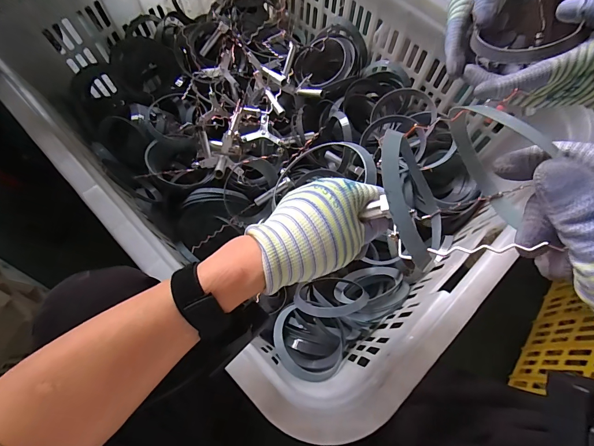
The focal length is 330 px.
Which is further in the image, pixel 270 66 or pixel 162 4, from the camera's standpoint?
pixel 162 4

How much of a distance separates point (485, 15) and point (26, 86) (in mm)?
610

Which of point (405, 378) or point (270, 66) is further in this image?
point (270, 66)

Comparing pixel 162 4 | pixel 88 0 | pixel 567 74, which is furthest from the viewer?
pixel 162 4

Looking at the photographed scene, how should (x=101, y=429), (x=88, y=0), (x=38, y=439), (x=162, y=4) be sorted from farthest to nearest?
(x=162, y=4) → (x=88, y=0) → (x=101, y=429) → (x=38, y=439)

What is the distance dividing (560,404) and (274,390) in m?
0.233

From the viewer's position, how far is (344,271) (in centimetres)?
59.5

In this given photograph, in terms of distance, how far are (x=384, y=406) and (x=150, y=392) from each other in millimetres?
216

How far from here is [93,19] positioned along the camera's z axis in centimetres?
60.9

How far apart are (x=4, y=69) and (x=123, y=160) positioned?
0.681 feet

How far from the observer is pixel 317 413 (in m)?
0.328

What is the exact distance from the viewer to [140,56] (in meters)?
0.706

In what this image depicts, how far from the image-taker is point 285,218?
26.8 cm

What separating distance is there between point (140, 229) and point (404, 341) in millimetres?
326

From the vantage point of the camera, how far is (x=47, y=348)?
23.4cm

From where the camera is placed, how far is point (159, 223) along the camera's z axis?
580 millimetres

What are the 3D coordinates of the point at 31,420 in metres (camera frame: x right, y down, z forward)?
(-0.166, 0.124, 0.208)

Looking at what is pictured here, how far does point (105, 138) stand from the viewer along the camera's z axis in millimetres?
627

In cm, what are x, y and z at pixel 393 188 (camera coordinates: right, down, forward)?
(6.6, -2.4, 22.8)

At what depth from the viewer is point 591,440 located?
20.2 cm

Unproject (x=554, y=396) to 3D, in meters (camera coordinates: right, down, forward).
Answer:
(0.180, 0.121, 0.232)

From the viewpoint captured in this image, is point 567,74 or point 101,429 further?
point 567,74

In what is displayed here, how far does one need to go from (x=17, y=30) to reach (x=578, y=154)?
748mm
